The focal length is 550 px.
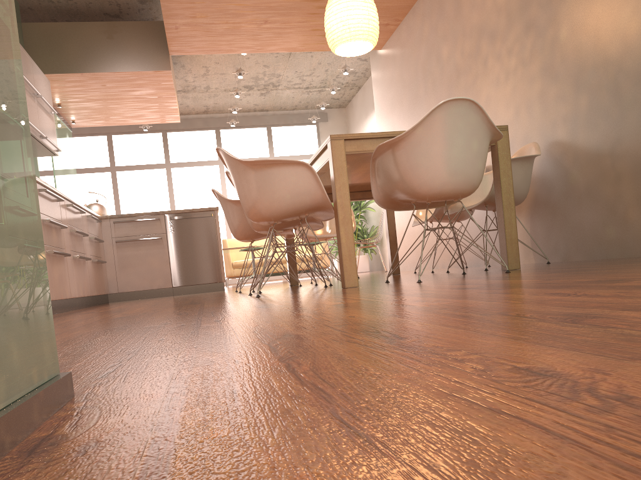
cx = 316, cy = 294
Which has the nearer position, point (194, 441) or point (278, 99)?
point (194, 441)

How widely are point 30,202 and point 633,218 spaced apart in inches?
134

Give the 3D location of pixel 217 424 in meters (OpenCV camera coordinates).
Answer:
(-0.07, 0.10, 0.41)

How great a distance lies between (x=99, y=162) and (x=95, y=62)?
4.48 m

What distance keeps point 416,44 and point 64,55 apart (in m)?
3.93

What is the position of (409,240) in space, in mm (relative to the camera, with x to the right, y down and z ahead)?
(1123, -639, 6700)

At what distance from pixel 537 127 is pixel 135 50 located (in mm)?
4678

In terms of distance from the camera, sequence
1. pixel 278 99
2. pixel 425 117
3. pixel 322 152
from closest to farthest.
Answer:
pixel 425 117
pixel 322 152
pixel 278 99

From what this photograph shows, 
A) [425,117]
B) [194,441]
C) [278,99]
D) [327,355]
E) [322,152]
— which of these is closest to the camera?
[194,441]

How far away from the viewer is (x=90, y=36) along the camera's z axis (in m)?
6.28

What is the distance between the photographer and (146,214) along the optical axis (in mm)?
5745

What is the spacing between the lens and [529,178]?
3691 mm

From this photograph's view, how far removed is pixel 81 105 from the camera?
736cm

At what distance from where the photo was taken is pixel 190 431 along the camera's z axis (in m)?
0.40

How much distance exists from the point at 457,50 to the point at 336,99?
6.05 m

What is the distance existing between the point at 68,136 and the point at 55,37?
6.61ft

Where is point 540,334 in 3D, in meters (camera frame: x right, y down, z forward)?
(0.28, 0.05, 0.68)

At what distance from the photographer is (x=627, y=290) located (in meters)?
1.16

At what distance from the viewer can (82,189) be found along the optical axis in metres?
10.4

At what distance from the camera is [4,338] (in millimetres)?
430

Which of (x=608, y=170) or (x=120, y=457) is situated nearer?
(x=120, y=457)

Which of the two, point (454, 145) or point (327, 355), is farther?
point (454, 145)

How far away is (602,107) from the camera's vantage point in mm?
3323
